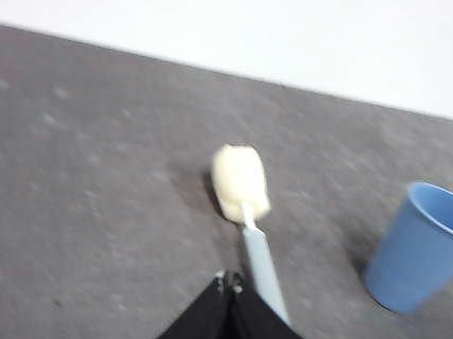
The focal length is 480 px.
Question: From where this photo was taken, how far away is the cup at column 428, row 245, in inches? Answer in a sentence.
Answer: The z-distance from the camera to the cup at column 428, row 245 is 16.4 in.

Question: Estimate the left/right move needed to align the gripper with the cup at column 428, row 245. I need it in inches. Answer in a sentence.
Answer: The lateral move that lines the hand up with the cup at column 428, row 245 is 6.7 in to the right.

